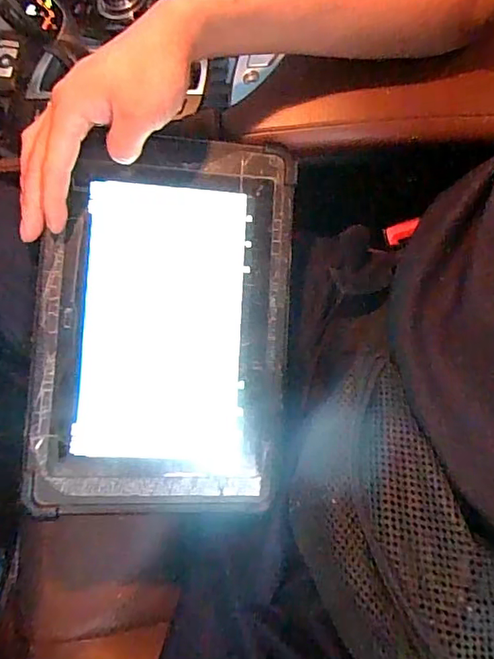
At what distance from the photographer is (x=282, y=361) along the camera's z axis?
1.394ft

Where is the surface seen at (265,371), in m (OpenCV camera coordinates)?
(0.015, 0.035, 0.426)

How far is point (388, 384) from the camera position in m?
0.33

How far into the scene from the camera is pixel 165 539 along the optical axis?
1.690ft

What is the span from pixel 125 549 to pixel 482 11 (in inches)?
22.73

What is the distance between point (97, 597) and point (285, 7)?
0.55 m

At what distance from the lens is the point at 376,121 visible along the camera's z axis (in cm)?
44.7

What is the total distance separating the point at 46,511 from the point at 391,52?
0.47 m

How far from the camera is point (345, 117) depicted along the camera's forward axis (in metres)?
0.45

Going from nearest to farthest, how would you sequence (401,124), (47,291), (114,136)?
1. (114,136)
2. (47,291)
3. (401,124)

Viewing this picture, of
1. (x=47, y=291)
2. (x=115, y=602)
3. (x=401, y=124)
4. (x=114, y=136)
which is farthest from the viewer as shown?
(x=115, y=602)

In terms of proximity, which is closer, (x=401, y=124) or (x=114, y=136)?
(x=114, y=136)

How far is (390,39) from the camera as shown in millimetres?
403

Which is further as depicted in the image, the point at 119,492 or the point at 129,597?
the point at 129,597

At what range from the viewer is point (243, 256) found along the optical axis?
0.43 metres

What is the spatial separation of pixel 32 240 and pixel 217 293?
0.15 meters

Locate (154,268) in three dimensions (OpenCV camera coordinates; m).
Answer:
(-0.080, -0.053, 0.434)

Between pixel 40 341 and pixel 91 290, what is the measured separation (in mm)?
66

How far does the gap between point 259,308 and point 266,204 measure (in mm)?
90

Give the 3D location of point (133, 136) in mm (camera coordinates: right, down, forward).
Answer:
(-81, -138, 351)

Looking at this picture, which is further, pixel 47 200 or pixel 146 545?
pixel 146 545

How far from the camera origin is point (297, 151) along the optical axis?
0.47m

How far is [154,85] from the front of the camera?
34.2cm
